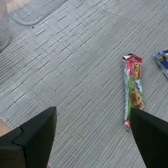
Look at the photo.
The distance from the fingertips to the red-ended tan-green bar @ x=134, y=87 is 201 millimetres.
